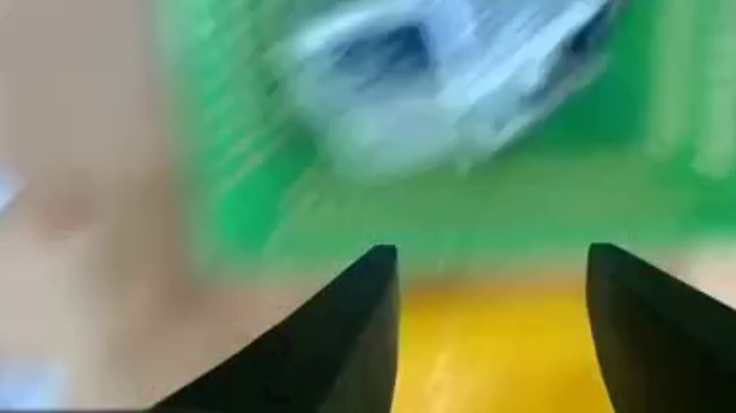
* **the point at <306, 343> distance to camera:** 73 mm.
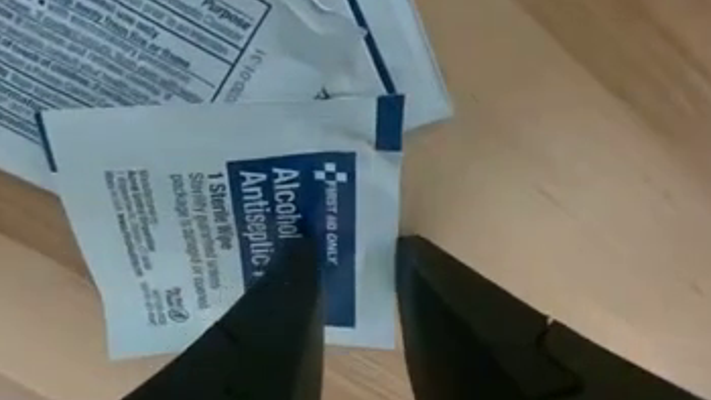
* **the point at <575, 356> distance to camera:** 70 mm.
